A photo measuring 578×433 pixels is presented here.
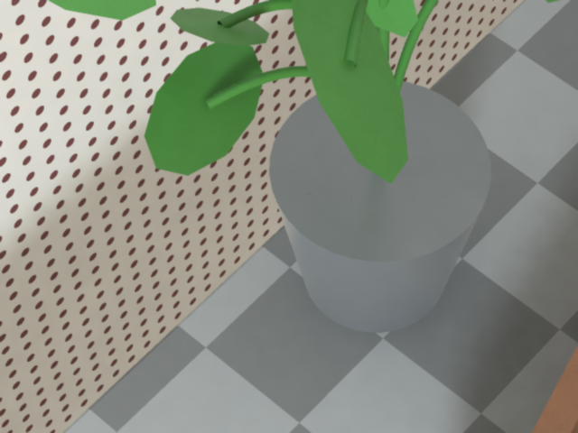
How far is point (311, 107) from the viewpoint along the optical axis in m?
0.763

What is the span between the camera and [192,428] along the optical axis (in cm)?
77.4

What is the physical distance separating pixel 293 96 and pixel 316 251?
1.520 ft

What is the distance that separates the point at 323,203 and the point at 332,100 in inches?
10.09

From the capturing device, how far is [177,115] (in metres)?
0.620

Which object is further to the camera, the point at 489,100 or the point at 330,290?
the point at 489,100

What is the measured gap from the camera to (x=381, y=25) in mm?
637

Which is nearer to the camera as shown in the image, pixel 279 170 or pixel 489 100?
pixel 279 170

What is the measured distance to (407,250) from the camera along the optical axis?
0.724 meters

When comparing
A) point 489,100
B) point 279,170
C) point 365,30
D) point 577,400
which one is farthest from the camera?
point 489,100

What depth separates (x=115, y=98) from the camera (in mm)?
1008

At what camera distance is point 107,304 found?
1.153 meters

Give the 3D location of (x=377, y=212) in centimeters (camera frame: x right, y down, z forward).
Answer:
(3.6, -0.2, 73.4)

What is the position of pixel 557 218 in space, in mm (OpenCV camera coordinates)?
(124, 1, 830)

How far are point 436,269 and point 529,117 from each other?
143 mm

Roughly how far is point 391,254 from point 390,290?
0.107 ft

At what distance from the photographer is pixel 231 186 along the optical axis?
1.195 meters

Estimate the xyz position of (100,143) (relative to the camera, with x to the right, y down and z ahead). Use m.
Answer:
(-0.107, -0.041, 1.025)

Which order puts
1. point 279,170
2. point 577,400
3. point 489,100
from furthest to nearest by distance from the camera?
1. point 489,100
2. point 279,170
3. point 577,400

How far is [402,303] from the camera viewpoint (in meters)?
0.769

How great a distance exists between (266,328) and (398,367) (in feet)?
0.201

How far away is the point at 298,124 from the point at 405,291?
84 mm
